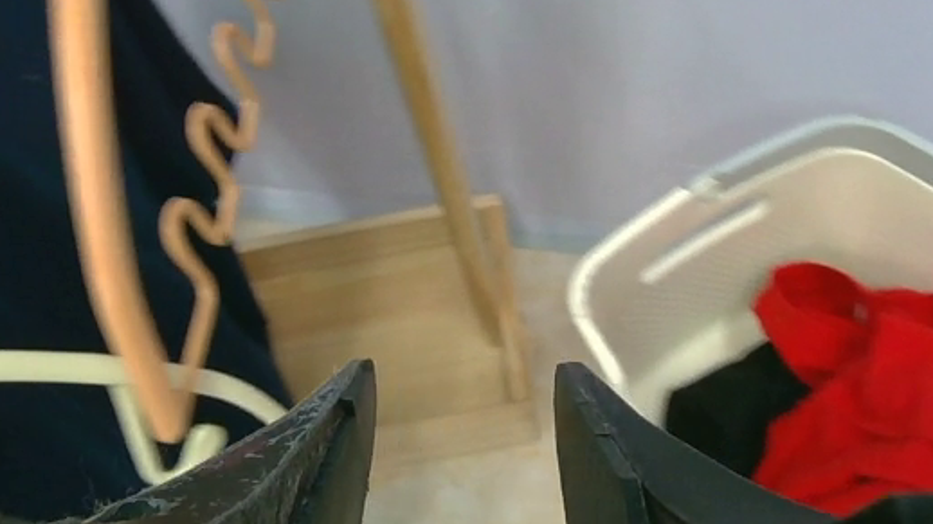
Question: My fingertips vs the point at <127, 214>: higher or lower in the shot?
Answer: Lower.

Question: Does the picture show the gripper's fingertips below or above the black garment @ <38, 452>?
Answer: Above.

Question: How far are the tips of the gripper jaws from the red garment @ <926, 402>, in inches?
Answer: approx 13.2 in

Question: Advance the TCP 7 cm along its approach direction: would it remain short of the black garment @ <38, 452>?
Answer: no

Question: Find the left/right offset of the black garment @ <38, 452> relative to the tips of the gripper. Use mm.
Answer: 169 mm left.

